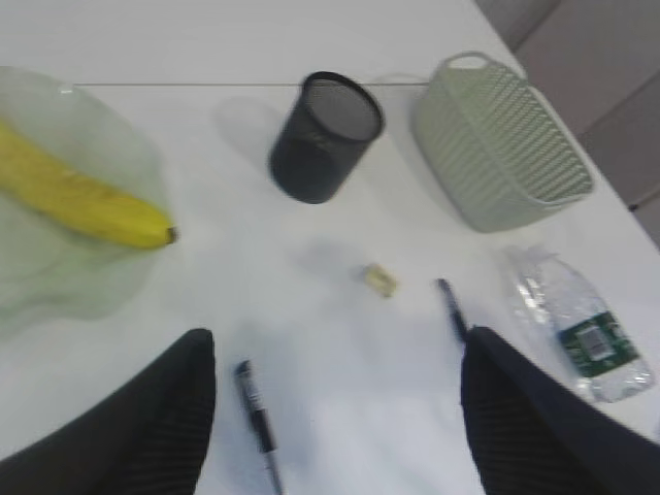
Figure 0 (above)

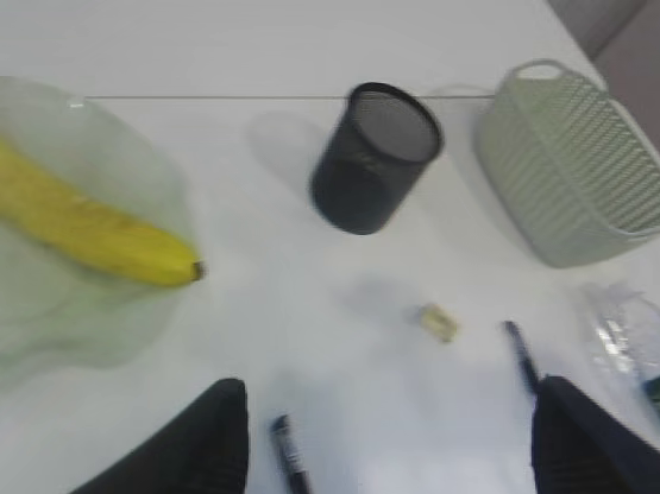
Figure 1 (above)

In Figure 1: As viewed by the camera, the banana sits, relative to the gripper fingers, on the left.
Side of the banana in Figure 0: left.
